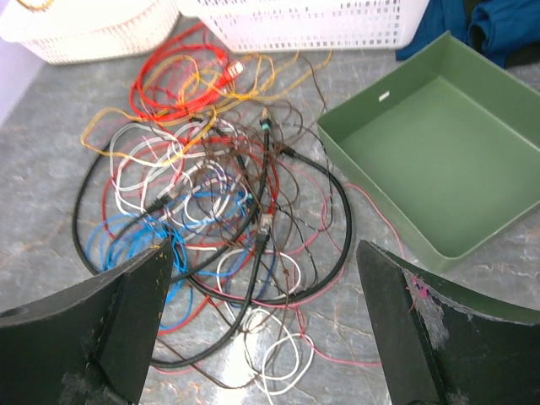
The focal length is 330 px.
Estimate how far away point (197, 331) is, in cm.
36.2
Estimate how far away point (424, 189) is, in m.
0.362
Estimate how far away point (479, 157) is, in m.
0.361
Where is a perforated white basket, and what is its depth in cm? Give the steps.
Location: (250, 25)
Opposite edges: (207, 26), (418, 26)
Apparent span = 418 − 207 = 211 px
Actual span ≈ 28.5 cm
Depth = focal length × actual span / apparent span = 330 × 28.5 / 211 = 44.6 cm
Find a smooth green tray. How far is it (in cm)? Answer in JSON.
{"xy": [440, 139], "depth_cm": 38.2}
